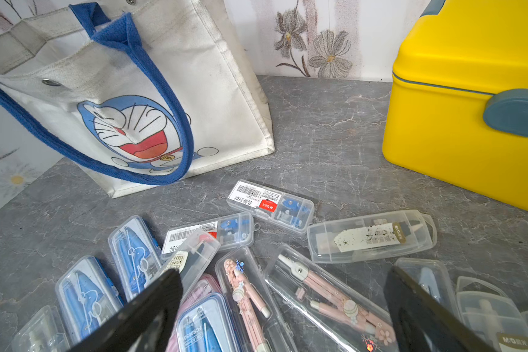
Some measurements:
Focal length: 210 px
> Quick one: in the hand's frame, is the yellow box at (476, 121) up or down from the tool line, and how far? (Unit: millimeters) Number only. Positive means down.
-39
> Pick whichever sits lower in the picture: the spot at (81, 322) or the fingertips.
the spot at (81, 322)
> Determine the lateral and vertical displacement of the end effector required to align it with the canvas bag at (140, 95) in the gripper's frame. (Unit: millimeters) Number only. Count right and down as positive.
-150, -53
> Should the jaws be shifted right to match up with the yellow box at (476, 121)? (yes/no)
yes
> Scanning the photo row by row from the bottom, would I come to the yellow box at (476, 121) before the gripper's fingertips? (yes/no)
no
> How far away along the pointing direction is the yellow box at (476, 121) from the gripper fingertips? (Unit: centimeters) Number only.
11.9
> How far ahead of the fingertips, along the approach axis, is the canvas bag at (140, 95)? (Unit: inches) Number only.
6.4
